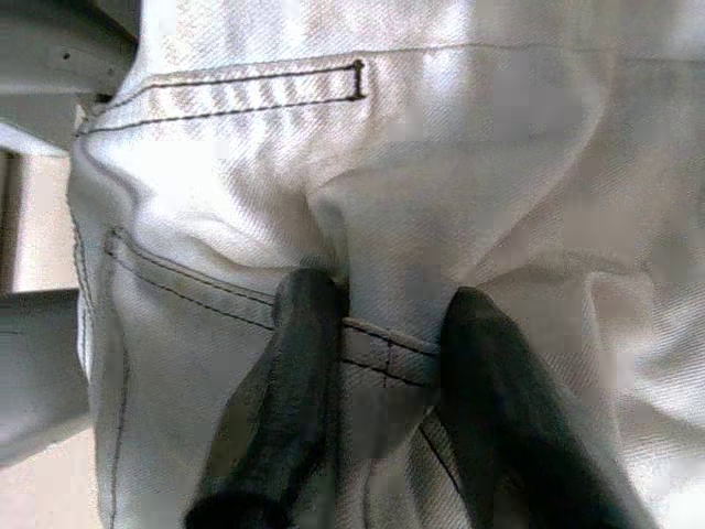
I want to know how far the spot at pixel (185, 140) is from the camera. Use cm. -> about 9.6 centimetres
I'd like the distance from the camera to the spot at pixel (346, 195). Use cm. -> about 8.6 centimetres
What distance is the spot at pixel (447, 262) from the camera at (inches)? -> about 3.2 inches
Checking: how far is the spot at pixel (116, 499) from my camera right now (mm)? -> about 112 millimetres
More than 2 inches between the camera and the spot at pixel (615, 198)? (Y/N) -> Y
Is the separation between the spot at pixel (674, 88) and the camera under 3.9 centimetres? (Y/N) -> N
